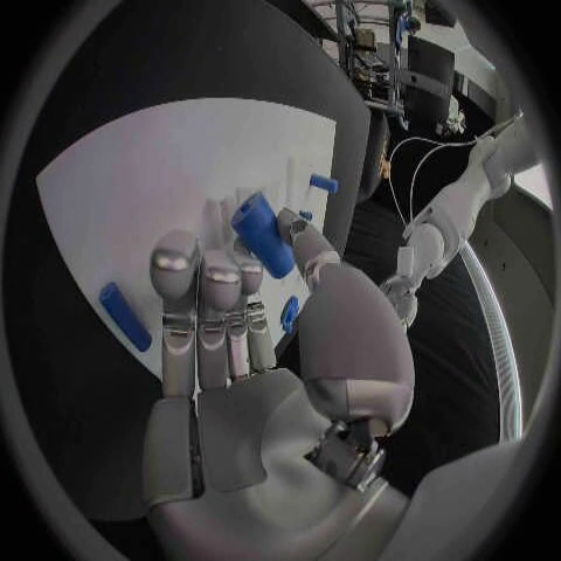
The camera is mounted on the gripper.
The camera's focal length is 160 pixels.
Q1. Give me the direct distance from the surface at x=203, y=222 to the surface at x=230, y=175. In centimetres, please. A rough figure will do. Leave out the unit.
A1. 4

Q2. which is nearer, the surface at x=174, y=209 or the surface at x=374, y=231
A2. surface at x=174, y=209

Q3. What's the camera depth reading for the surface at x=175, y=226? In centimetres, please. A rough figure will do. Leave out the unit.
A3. 10

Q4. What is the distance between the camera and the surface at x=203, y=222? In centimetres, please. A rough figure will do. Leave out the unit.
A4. 12

